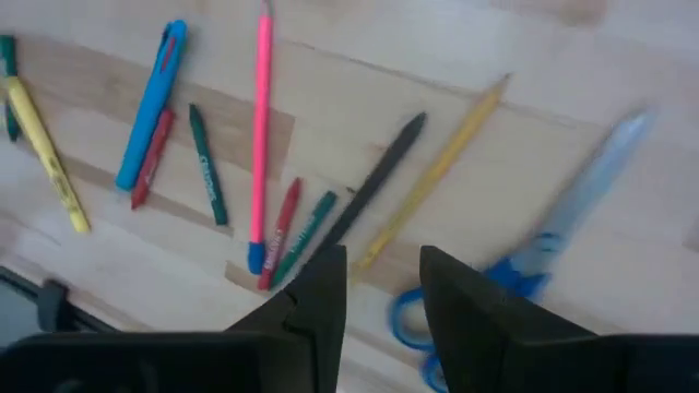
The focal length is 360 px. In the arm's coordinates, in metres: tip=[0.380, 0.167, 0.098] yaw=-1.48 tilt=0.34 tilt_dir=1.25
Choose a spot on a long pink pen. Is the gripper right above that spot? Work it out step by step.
Long pink pen: pixel (262, 130)
Going straight down, the gripper lands at: (424, 190)
Offset right in the picture ≈ -0.106 m
Offset up in the picture ≈ 0.035 m
Picture right, in the arm's axes = (cos(yaw), sin(yaw)) = (cos(-1.48), sin(-1.48)) = (0.091, -0.996)
Picture up, in the arm's axes = (-sin(yaw), cos(yaw)) = (0.996, 0.091)
Move = offset right × picture right + offset up × picture up = -0.106 × (0.091, -0.996) + 0.035 × (0.996, 0.091) = (0.025, 0.109) m
Target = tip + move = (0.380, 0.167) + (0.025, 0.109) = (0.405, 0.276) m
Distance to move = √(0.025² + 0.109²) = 0.112 m
Lined up (within 0.02 m)? 0.112 ≥ 0.02, so no
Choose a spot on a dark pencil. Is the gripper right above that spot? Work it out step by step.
Dark pencil: pixel (369, 197)
Going straight down, the gripper lands at: (424, 190)
Offset right in the picture ≈ -0.033 m
Offset up in the picture ≈ -0.006 m
Picture right, in the arm's axes = (cos(yaw), sin(yaw)) = (cos(-1.48), sin(-1.48)) = (0.091, -0.996)
Picture up, in the arm's axes = (-sin(yaw), cos(yaw)) = (0.996, 0.091)
Move = offset right × picture right + offset up × picture up = -0.033 × (0.091, -0.996) + (-0.006) × (0.996, 0.091) = (-0.009, 0.032) m
Target = tip + move = (0.380, 0.167) + (-0.009, 0.032) = (0.371, 0.199) m
Distance to move = √((-0.009)² + 0.032²) = 0.033 m
Lined up (within 0.02 m)? 0.033 ≥ 0.02, so no
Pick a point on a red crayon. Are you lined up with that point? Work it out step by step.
Red crayon: pixel (282, 228)
Going straight down, the gripper lands at: (424, 190)
Offset right in the picture ≈ -0.094 m
Offset up in the picture ≈ -0.032 m
Picture right, in the arm's axes = (cos(yaw), sin(yaw)) = (cos(-1.48), sin(-1.48)) = (0.091, -0.996)
Picture up, in the arm's axes = (-sin(yaw), cos(yaw)) = (0.996, 0.091)
Move = offset right × picture right + offset up × picture up = -0.094 × (0.091, -0.996) + (-0.032) × (0.996, 0.091) = (-0.040, 0.091) m
Target = tip + move = (0.380, 0.167) + (-0.040, 0.091) = (0.340, 0.258) m
Distance to move = √((-0.040)² + 0.091²) = 0.099 m
Lined up (within 0.02 m)? 0.099 ≥ 0.02, so no
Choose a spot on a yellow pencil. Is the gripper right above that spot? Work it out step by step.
Yellow pencil: pixel (438, 174)
Going straight down, the gripper lands at: (424, 190)
Offset right in the picture ≈ 0.008 m
Offset up in the picture ≈ 0.010 m
Picture right, in the arm's axes = (cos(yaw), sin(yaw)) = (cos(-1.48), sin(-1.48)) = (0.091, -0.996)
Picture up, in the arm's axes = (-sin(yaw), cos(yaw)) = (0.996, 0.091)
Move = offset right × picture right + offset up × picture up = 0.008 × (0.091, -0.996) + 0.010 × (0.996, 0.091) = (0.011, -0.007) m
Target = tip + move = (0.380, 0.167) + (0.011, -0.007) = (0.391, 0.160) m
Distance to move = √(0.011² + (-0.007)²) = 0.013 m
Lined up (within 0.02 m)? 0.013 < 0.02, so yes
